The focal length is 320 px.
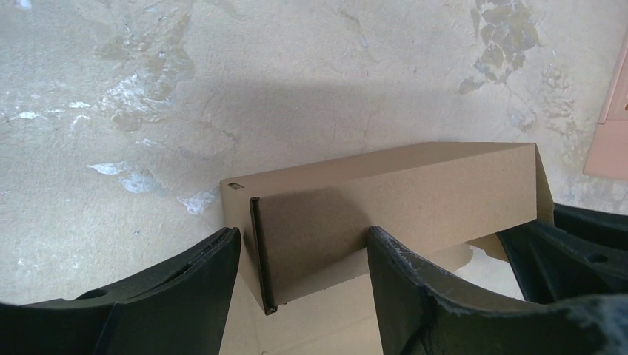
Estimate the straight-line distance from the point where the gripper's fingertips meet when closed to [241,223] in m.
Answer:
0.029

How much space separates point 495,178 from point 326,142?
0.369 feet

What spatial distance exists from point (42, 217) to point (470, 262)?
357 millimetres

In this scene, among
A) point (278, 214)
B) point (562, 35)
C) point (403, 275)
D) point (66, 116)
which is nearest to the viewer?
point (403, 275)

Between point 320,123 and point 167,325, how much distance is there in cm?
17.5

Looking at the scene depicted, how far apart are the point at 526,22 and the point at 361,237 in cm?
29.3

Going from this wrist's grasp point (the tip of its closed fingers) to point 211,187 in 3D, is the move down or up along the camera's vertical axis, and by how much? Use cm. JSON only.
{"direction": "up", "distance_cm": 2.1}

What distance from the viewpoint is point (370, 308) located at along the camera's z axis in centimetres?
28.5

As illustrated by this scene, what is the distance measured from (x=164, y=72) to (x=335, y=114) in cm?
11.4

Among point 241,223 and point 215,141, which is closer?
point 241,223

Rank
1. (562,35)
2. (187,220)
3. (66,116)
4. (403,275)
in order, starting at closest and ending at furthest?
(403,275) < (66,116) < (187,220) < (562,35)

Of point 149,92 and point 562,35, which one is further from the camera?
point 562,35

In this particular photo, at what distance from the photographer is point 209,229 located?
0.688 ft

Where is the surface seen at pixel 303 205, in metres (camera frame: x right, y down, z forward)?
(-0.007, 0.011, 0.135)

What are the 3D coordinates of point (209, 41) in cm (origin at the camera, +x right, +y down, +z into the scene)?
(-6.5, -8.3, 18.8)

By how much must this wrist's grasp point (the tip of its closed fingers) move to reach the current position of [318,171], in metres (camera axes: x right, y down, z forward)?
(0.008, -0.030, 0.033)

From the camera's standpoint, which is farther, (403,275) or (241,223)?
(241,223)

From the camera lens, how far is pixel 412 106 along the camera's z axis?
0.262 m

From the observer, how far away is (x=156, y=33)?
17.6 centimetres

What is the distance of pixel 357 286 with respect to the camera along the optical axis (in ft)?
0.896

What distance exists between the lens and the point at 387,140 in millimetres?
257

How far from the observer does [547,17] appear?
311 millimetres

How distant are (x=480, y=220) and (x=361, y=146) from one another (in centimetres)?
10.3

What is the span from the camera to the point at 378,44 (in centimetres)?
23.7

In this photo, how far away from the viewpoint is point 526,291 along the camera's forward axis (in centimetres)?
22.3

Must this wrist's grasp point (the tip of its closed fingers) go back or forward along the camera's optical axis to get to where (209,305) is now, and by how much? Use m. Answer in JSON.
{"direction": "back", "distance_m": 0.042}

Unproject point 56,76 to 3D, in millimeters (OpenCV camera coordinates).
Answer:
(-134, -53, 161)
